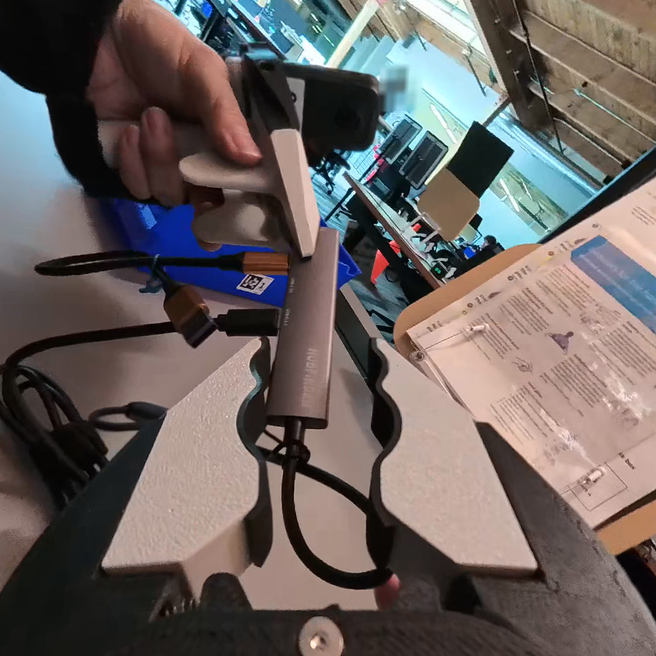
Of the two, the spot at pixel column 156, row 404 and the spot at pixel column 102, row 237, which is closest to the camera?
The spot at pixel column 156, row 404.
How much distance separates the camera from the spot at pixel column 74, row 10 in inches?
8.4 inches.
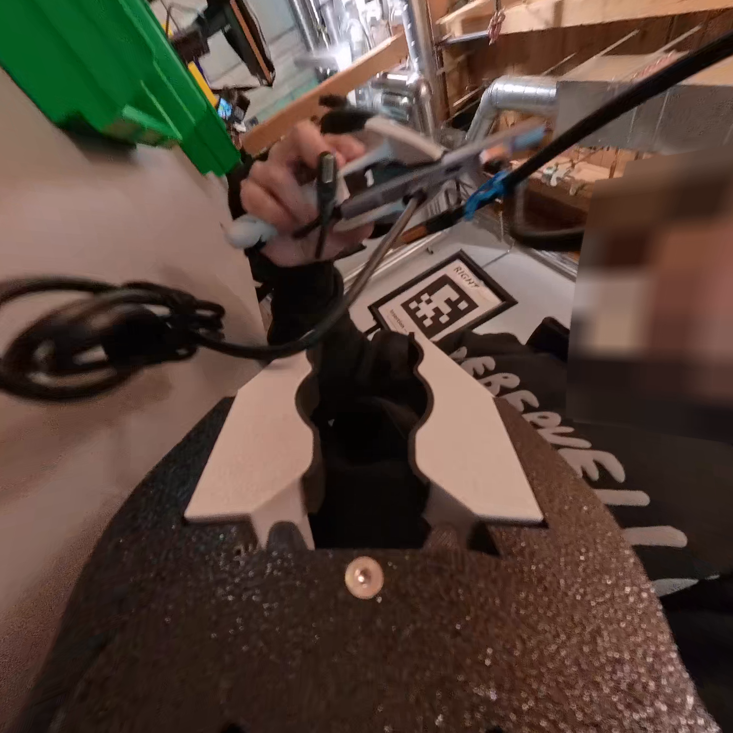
Of the two, the black sleeve at column 357, row 416 and the black coil at column 99, row 337, which is closest to the camera?
The black coil.
How much distance separates the camera from the spot at pixel column 54, row 629 in inches?
3.7 inches.
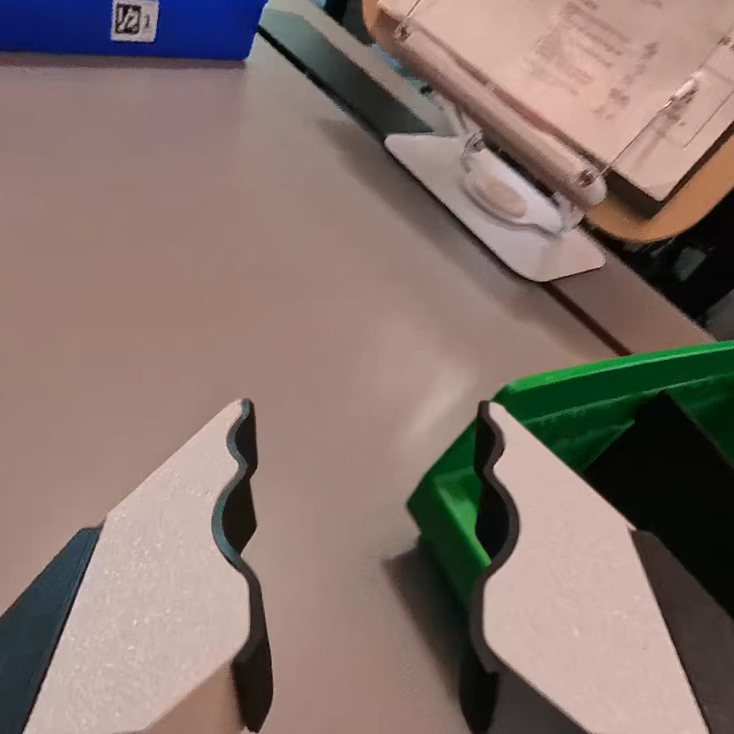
Of the two, the spot at pixel column 377, row 386 and the spot at pixel column 708, row 328, which is closest to the camera?
The spot at pixel column 377, row 386.
How much distance separates the camera from the spot at pixel column 298, row 74 in inches?
25.3 inches.
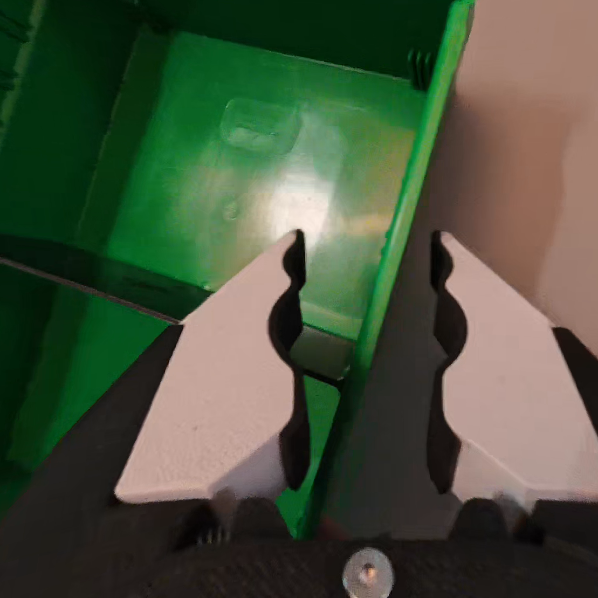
Of the two, the spot at pixel column 449, row 521 and the spot at pixel column 12, row 399, which is closest to the camera?
The spot at pixel column 449, row 521.
How much distance separates the camera from the spot at pixel column 42, row 233 in inches?
10.1 inches.
